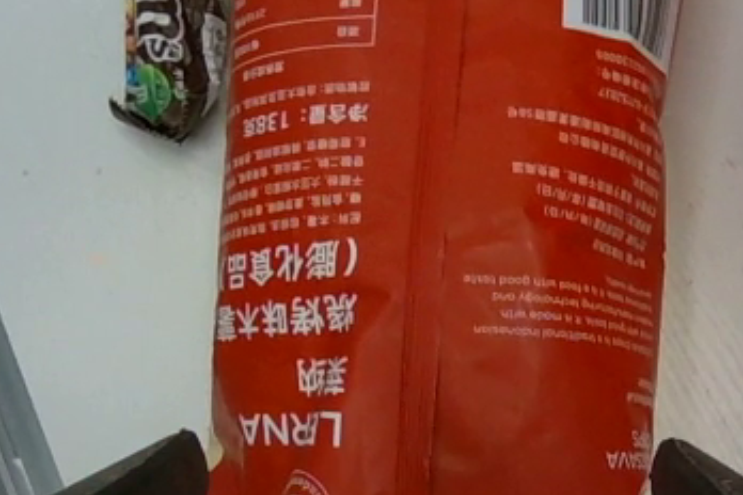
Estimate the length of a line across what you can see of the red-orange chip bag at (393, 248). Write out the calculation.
Physical size ≈ 14.2 cm
Endpoints: (220, 237), (666, 266)
Apparent size = √((666 - 220)² + (266 - 237)²) = 447 px
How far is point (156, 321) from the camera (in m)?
0.35
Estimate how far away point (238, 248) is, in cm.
25.7
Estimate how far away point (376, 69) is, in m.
0.24
